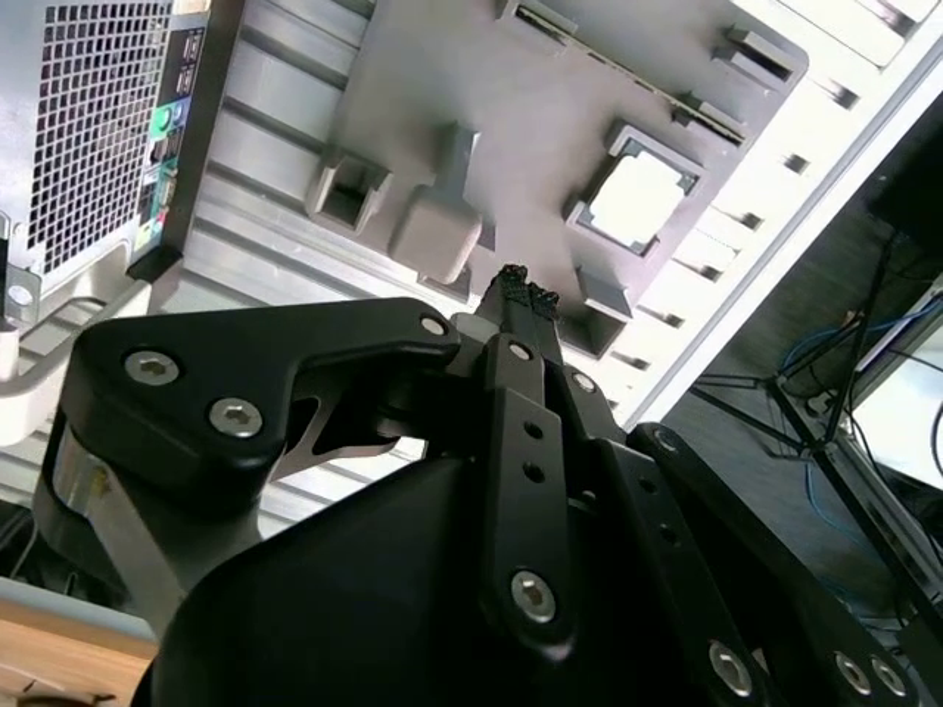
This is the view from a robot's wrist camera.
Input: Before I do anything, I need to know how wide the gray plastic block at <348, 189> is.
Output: Something like 0.038m.
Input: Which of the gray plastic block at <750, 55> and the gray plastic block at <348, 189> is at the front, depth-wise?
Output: That's the gray plastic block at <750, 55>.
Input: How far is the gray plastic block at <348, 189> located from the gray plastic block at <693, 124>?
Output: Roughly 0.192m in a straight line.
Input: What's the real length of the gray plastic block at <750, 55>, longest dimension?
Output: Roughly 0.035m at its longest.
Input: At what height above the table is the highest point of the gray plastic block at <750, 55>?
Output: It reaches 0.032m.
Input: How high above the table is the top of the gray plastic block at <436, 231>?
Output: It reaches 0.147m.
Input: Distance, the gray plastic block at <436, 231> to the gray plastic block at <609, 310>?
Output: Best guess: 0.161m.
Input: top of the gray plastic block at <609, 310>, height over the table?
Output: It reaches 0.045m.
